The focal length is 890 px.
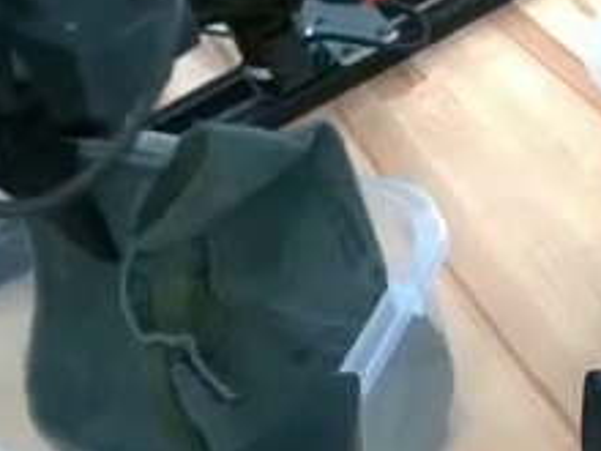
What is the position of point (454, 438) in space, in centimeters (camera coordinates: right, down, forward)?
(8.3, 11.4, 46.4)

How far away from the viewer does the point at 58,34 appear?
1.160 ft

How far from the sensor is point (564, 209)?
541 mm

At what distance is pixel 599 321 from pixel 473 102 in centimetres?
21.6

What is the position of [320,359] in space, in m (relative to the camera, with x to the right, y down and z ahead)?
(0.009, 0.056, 0.367)

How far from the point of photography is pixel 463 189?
583 mm

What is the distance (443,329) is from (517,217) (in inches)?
3.61

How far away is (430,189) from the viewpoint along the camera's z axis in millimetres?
594

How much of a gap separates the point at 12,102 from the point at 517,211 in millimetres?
313

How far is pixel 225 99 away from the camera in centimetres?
71.8

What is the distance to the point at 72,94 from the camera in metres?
0.361

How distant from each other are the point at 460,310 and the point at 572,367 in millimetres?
79

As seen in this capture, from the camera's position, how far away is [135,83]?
0.364 metres

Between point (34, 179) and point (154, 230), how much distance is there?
5.4 centimetres

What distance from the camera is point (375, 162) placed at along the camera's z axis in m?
0.631

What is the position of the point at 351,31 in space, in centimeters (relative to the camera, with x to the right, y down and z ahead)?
(4.0, -14.6, 68.2)

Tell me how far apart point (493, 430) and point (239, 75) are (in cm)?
37.1

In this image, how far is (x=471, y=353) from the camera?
0.495 m
